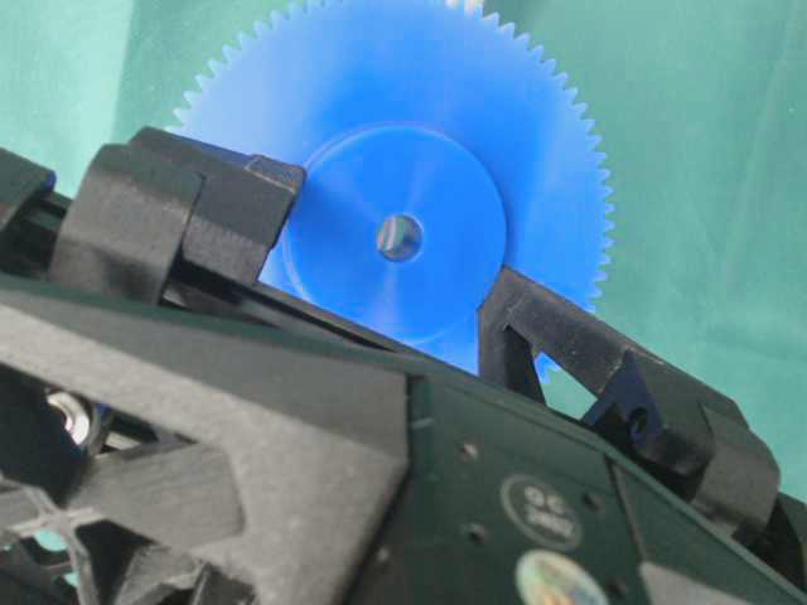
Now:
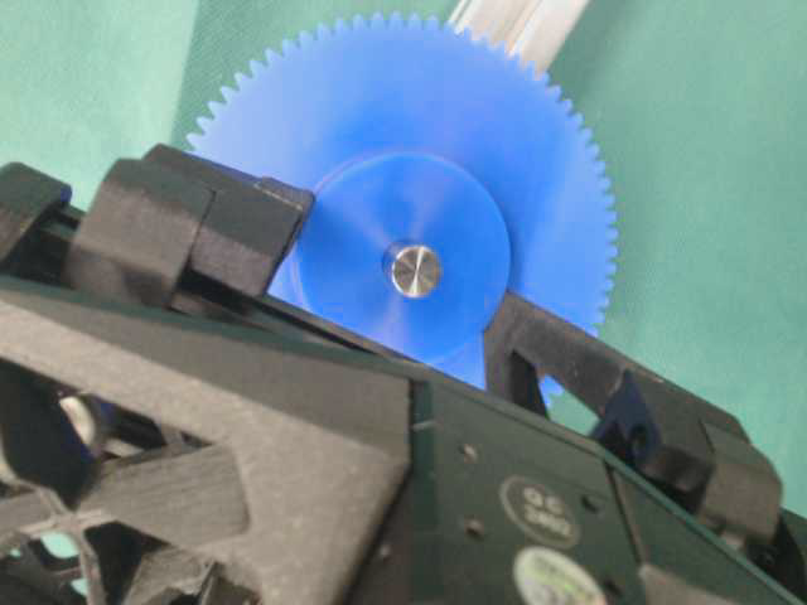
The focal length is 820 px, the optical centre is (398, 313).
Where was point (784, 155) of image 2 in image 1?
[698, 145]
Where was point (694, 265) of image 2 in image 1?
[624, 244]
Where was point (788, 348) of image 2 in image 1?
[710, 315]
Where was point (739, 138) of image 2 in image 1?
[658, 131]
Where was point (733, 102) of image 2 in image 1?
[651, 100]
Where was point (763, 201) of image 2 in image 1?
[681, 185]
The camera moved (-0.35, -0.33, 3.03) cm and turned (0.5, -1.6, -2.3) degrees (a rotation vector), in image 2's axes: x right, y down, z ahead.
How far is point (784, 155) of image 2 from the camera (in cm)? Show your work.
Match in image 1: (698, 145)
Lens distortion: small
With the camera's turn undone = (698, 145) rotated by (-0.5, 1.6, 2.3) degrees = (730, 163)
Disparity in x = 730 − 784 = -54 px
Pixels from centre = 730 − 398 = 332 px
Depth = (focal length × move right − pixels from centre × move ahead) ÷ disparity = (820 × (-0.35) − 332 × 3.03) ÷ (-54) = (-287 − 1005.96) ÷ (-54) = -1292.96 ÷ (-54) = 23.9 cm
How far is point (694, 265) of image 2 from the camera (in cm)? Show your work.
Match in image 1: (624, 244)
Lens distortion: small
With the camera's turn undone = (624, 244) rotated by (-0.5, 1.6, 2.3) degrees = (651, 260)
Disparity in x = 651 − 694 = -43 px
Pixels from centre = 651 − 398 = 253 px
Depth = (focal length × move right − pixels from centre × move ahead) ÷ disparity = (820 × (-0.35) − 253 × 3.03) ÷ (-43) = (-287 − 766.59) ÷ (-43) = -1053.59 ÷ (-43) = 24.5 cm
